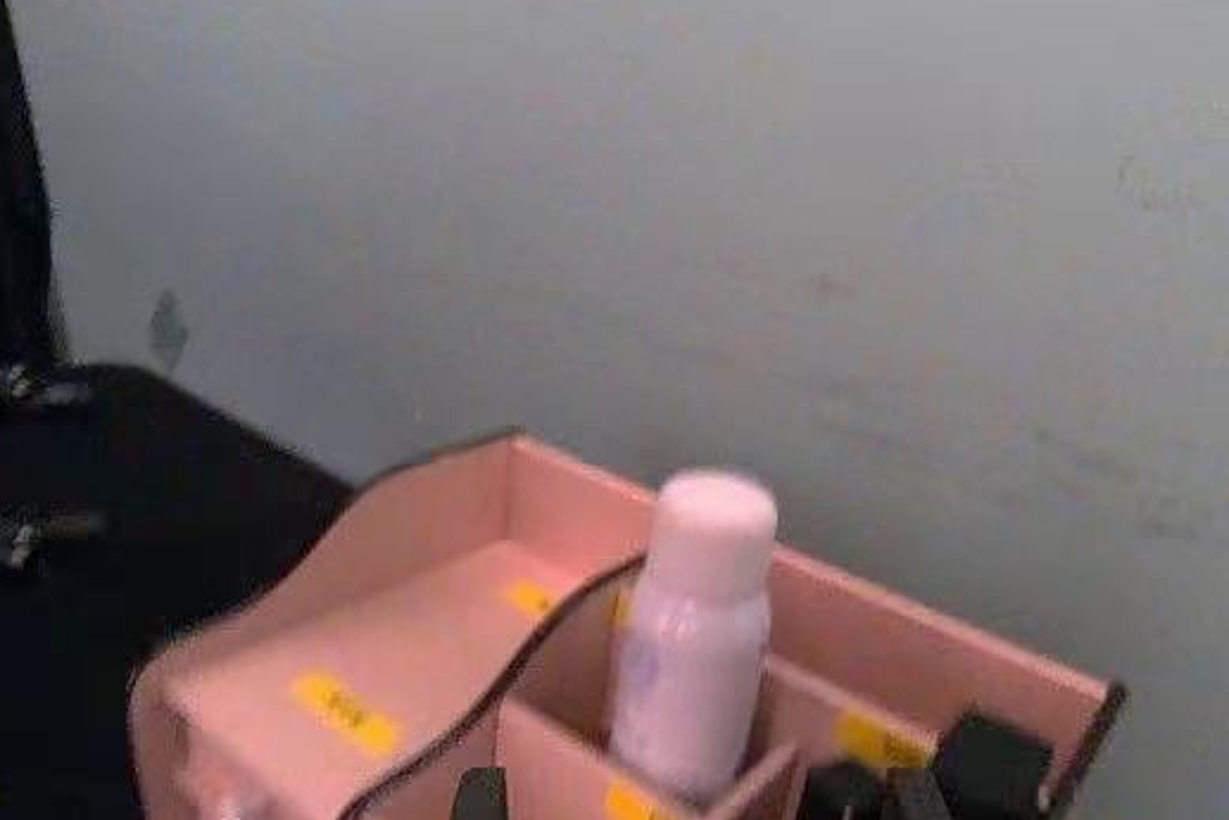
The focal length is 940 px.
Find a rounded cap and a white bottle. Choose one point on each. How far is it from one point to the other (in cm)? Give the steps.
Rounded cap: pixel (714, 519), depth ≈ 25.7 cm
White bottle: pixel (697, 614), depth ≈ 26.6 cm
Difference in the image plane ≈ 2.7 cm
Depth difference = 26.6 − 25.7 = 0.9 cm
Total distance = √(difference in the image plane² + depth difference²) = √(2.7² + 0.9²) = 2.8 cm
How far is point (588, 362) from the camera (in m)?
0.511
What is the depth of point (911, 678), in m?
0.338
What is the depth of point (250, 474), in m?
0.679
